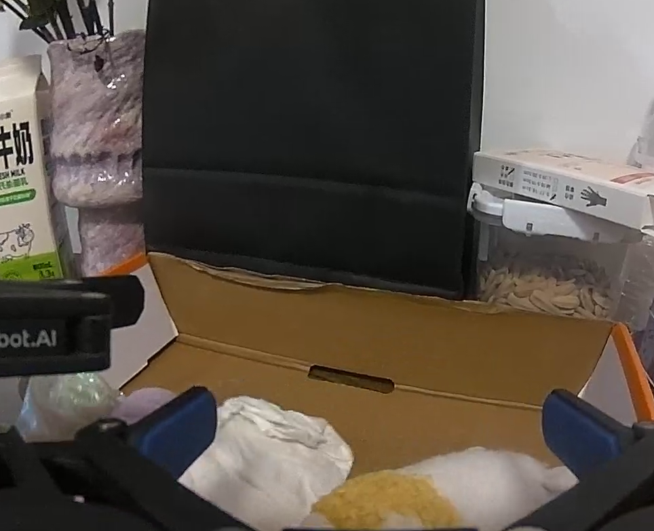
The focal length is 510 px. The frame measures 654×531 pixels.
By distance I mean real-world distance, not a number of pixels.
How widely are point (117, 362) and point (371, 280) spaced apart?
0.182m

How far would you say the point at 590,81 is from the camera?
34.1cm

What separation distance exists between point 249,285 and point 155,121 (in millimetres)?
152

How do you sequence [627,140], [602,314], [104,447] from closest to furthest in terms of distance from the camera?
1. [104,447]
2. [602,314]
3. [627,140]

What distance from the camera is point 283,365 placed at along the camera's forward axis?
0.346 m

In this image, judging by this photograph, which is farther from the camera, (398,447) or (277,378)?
(277,378)

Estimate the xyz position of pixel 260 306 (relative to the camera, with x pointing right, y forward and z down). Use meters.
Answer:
(-0.045, 0.338, 0.027)

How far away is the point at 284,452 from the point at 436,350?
0.123 meters

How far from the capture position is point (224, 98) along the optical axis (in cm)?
33.9

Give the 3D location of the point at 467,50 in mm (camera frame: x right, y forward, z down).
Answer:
(77, 261, -123)

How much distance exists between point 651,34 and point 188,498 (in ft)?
1.388

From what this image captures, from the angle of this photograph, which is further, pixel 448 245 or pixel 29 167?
pixel 29 167

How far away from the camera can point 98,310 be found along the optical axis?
134 millimetres

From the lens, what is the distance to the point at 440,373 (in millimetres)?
307

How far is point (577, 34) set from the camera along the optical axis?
0.331m

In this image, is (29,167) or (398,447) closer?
(398,447)

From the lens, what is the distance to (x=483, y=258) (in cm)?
32.4

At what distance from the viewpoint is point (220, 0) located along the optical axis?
31.6 centimetres

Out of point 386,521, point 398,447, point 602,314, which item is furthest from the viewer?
point 602,314

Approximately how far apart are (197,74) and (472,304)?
247 mm

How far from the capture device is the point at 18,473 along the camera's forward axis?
0.066 m

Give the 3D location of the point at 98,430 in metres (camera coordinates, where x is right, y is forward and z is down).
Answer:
(-0.044, 0.085, 0.031)

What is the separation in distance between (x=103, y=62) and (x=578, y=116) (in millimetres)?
380
